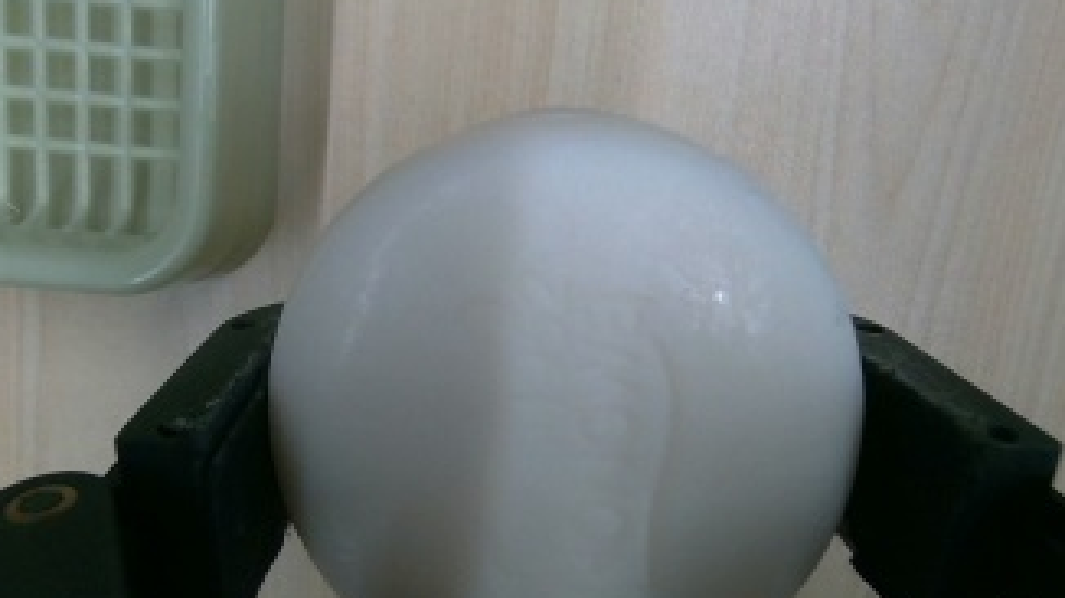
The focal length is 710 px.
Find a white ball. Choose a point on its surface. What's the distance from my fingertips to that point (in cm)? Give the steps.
Where the fingertips would meet: at (544, 351), depth ≈ 11.4 cm
White ball: at (566, 383), depth ≈ 6.9 cm
Forward = object depth − fingertip depth = 6.9 − 11.4 = -4.5 cm
Right of the fingertips ≈ -0.2 cm
Down from the fingertips ≈ 0.0 cm
Distance = √(forward² + right² + down²) = √((-4.5)² + (-0.2)² + 0.0²) = 4.5 cm
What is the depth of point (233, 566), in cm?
7.2
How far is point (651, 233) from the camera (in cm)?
6.8
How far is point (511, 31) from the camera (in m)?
0.154
